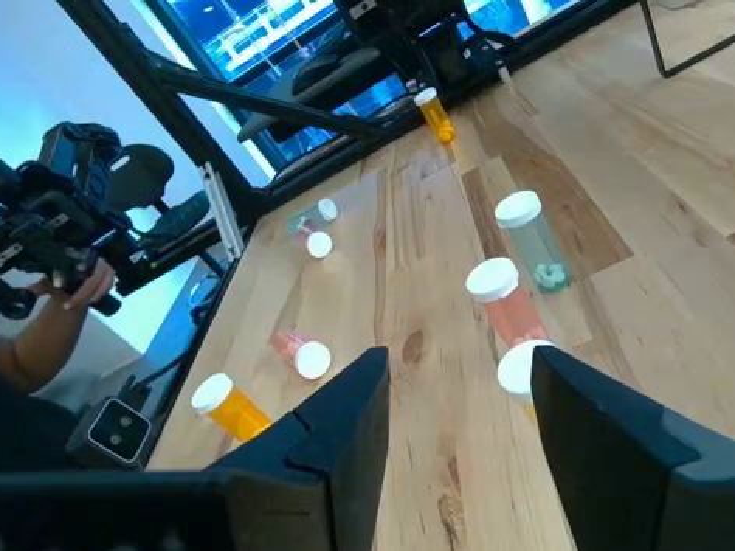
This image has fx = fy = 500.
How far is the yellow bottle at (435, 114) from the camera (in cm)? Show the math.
Real size ≈ 6.5 cm
Opposite edges: (423, 91), (449, 142)
Apparent size = sqrt((449 - 423)^2 + (142 - 91)^2) = 57 px
Depth = focal length * real size / apparent size = 500 * 6.5 / 57 = 57.0 cm
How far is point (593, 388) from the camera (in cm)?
8.3
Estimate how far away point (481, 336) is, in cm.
31.5
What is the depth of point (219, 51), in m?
2.76
